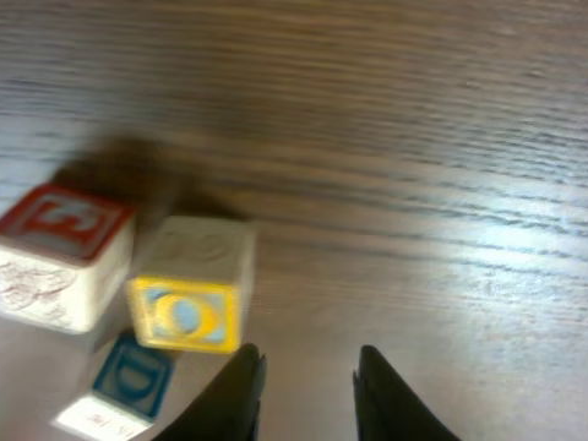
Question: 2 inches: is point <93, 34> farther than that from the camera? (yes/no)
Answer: yes

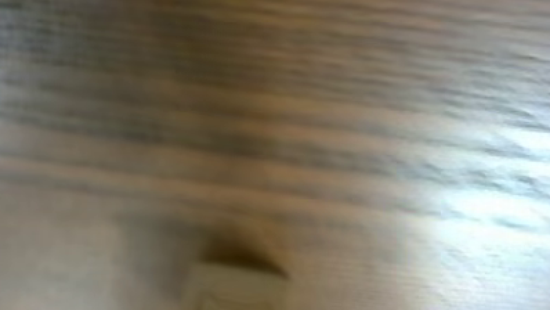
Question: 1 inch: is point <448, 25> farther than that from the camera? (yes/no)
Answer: yes

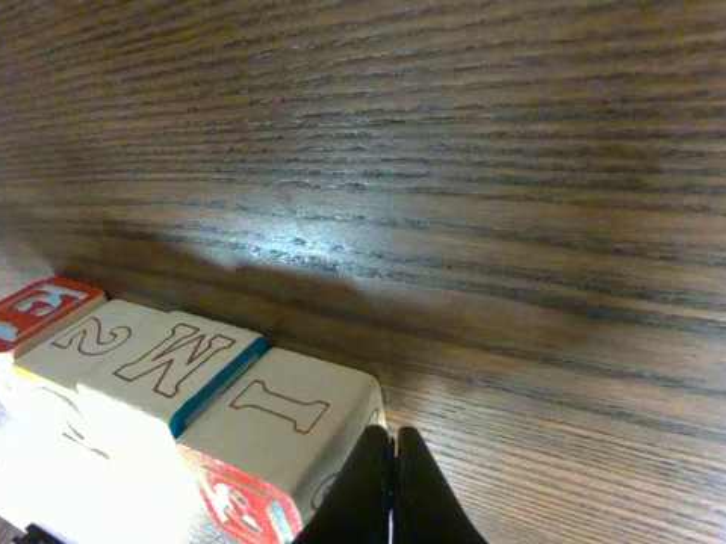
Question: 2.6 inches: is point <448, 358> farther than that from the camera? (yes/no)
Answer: yes

